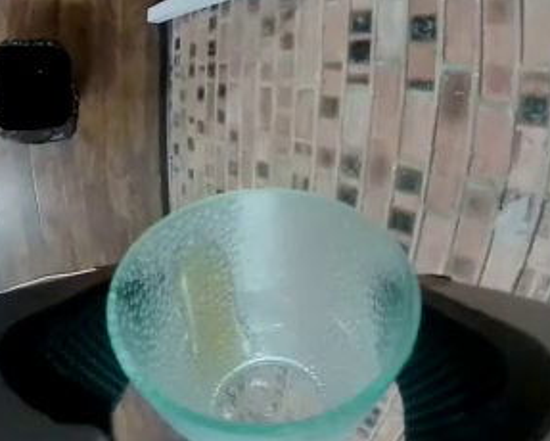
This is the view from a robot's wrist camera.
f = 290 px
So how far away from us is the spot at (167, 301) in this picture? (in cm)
8.9 centimetres.
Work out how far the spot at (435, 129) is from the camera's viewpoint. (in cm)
42.2 centimetres.
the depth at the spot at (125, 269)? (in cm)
7.4 centimetres.
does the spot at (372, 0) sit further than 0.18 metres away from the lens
Yes.
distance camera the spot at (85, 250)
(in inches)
42.9 inches.
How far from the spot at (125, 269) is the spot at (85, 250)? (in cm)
125.6 centimetres.
